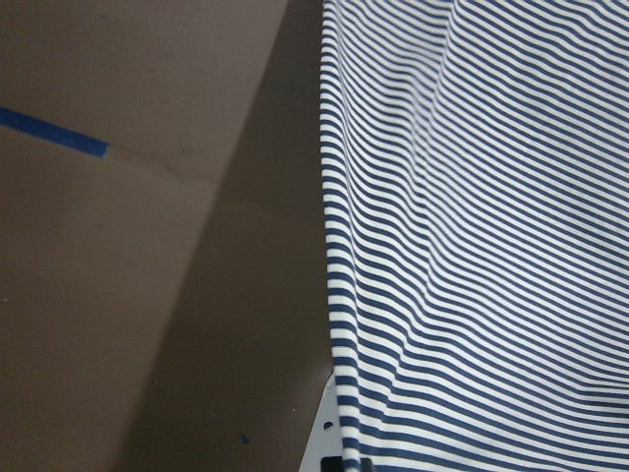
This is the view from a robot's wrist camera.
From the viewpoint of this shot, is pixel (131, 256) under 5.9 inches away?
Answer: No
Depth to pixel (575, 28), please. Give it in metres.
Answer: 0.308 metres
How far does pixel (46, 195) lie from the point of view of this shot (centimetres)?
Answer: 27.0 centimetres
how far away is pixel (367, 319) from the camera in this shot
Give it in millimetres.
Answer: 219 millimetres
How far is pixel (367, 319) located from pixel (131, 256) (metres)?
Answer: 0.152 metres
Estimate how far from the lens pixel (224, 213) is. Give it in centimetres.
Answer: 28.4 centimetres
